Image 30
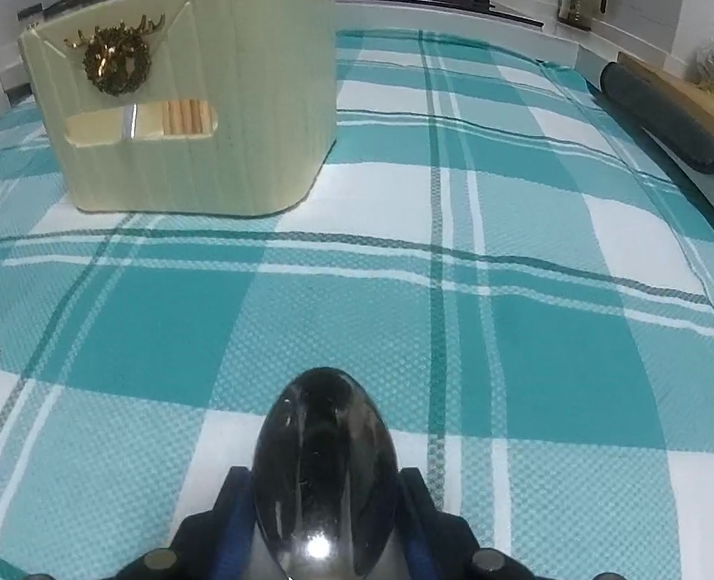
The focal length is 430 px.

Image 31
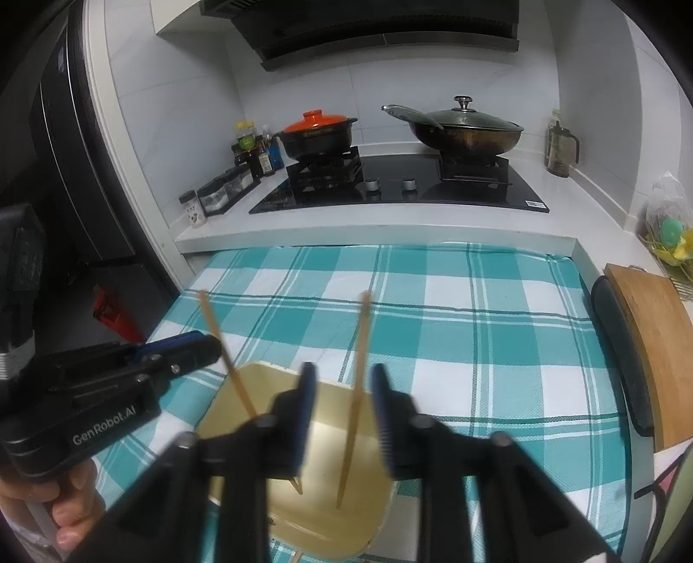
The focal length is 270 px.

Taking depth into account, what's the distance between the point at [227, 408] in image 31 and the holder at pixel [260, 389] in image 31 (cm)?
About 3.6 centimetres apart.
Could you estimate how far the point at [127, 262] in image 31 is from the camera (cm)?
75.0 centimetres, roughly.
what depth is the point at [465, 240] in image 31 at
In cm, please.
It's roughly 45.4 centimetres from the lens.
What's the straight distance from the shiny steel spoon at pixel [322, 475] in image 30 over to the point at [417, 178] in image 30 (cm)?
Best guess: 19.3 centimetres.
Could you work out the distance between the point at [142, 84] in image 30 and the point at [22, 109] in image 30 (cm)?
Close to 51.3 centimetres.
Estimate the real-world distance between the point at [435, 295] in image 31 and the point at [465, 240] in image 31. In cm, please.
My estimate is 14.5 centimetres.
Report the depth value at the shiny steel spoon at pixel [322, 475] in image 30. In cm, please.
Depth: 8.9 centimetres.
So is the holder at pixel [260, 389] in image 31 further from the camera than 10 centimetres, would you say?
Yes
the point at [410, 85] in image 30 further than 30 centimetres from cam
Yes
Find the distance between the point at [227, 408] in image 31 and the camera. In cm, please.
It's 20.4 centimetres away.
